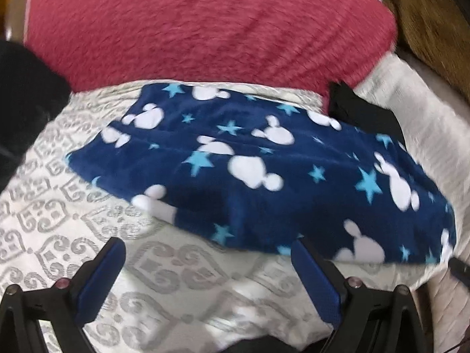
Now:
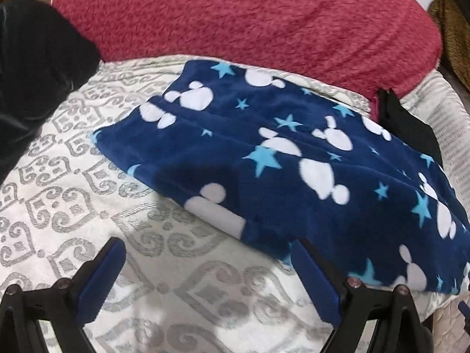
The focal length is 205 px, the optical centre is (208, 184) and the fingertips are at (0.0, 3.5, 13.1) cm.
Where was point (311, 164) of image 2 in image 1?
[241, 160]
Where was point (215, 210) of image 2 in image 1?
[156, 204]
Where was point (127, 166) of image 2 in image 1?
[91, 178]
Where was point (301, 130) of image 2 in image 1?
[241, 133]
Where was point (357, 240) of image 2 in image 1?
[293, 220]
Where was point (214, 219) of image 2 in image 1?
[155, 211]
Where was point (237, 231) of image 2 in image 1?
[172, 218]
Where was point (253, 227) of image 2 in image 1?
[187, 215]
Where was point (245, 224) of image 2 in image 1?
[180, 213]
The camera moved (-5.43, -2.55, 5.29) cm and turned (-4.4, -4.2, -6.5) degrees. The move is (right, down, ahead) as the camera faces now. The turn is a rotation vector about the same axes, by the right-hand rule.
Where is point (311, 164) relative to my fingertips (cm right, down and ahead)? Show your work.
In image 1: (241, 160)
Lens distortion: too large to triangulate
Depth by eye ≈ 23.5 cm
Right of the camera ≈ 13.0 cm
Down from the camera ≈ -2.4 cm
From the fingertips = (right, down, depth) − fingertips = (13.0, -2.4, 23.5) − (0.0, 3.5, 13.1) = (13.0, -5.9, 10.4) cm
Is that point where the fingertips would close? no
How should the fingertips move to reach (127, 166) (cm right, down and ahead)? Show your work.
In image 1: (91, 178)
Lens distortion: too large to triangulate
Depth by eye ≈ 21.5 cm
Right of the camera ≈ -9.0 cm
Down from the camera ≈ -1.9 cm
From the fingertips = (right, down, depth) − fingertips = (-9.0, -1.9, 21.5) − (0.0, 3.5, 13.1) = (-9.0, -5.4, 8.4) cm
Is that point where the fingertips would close? no
